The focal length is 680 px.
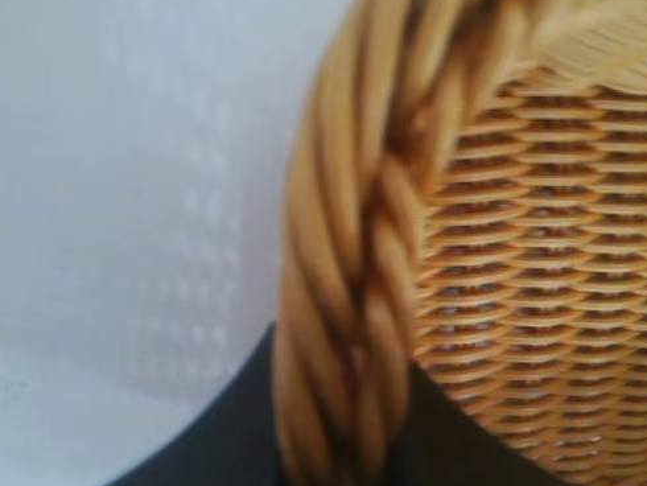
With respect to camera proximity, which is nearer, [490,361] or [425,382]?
[425,382]

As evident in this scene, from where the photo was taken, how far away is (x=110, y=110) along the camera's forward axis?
0.483 ft

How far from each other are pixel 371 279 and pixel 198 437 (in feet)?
0.091

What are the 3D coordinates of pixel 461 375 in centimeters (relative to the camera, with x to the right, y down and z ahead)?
(3.6, 3.5, 17.8)

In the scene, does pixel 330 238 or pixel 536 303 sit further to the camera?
pixel 536 303

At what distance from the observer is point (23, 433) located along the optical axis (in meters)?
0.167

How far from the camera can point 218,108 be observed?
0.505 feet

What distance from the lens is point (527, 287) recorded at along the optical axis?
176 mm

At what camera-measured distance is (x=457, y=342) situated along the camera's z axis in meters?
0.175

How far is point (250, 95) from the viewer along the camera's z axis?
0.508 ft

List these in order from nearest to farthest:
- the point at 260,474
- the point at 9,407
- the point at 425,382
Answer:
the point at 260,474, the point at 425,382, the point at 9,407

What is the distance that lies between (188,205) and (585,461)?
133 mm

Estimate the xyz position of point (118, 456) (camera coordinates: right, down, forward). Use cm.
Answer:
(-5.2, 5.4, 17.7)

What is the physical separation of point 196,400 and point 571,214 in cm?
10.7

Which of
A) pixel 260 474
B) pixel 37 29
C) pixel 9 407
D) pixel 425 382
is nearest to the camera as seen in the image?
pixel 260 474

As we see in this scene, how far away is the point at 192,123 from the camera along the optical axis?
0.153 metres

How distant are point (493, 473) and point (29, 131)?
118 millimetres

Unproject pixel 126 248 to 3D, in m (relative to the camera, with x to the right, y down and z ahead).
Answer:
(-0.046, 0.001, 0.159)

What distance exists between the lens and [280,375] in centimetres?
9.5

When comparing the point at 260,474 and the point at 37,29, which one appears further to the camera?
the point at 37,29

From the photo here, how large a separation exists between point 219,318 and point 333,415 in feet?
0.296

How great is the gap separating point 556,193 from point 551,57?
0.036m

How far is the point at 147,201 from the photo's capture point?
157mm
